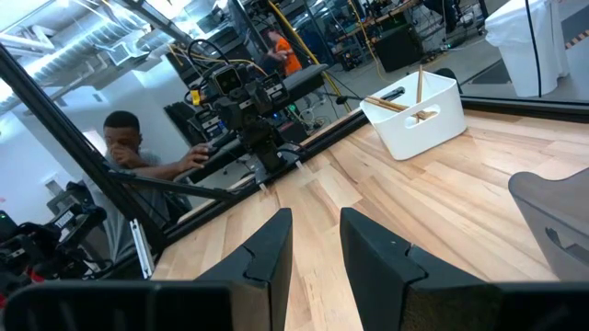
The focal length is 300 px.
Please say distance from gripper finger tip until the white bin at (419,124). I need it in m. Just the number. 0.408
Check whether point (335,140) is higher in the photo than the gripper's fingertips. yes
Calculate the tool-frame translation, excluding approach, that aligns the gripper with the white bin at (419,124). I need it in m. right: 0.185 and down: 0.044
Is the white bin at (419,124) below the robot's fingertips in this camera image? no
